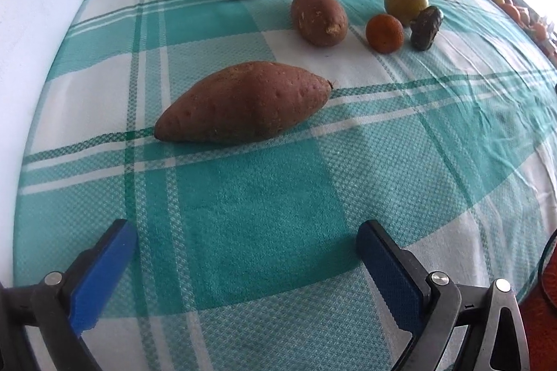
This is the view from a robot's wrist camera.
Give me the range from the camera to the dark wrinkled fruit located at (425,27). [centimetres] 17.0
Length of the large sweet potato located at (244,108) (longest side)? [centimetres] 8.8
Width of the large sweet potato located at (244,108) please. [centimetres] 3.8
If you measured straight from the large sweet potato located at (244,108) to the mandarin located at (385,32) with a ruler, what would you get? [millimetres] 137
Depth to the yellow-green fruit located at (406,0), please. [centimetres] 18.8
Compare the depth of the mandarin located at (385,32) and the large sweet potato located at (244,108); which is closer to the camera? large sweet potato
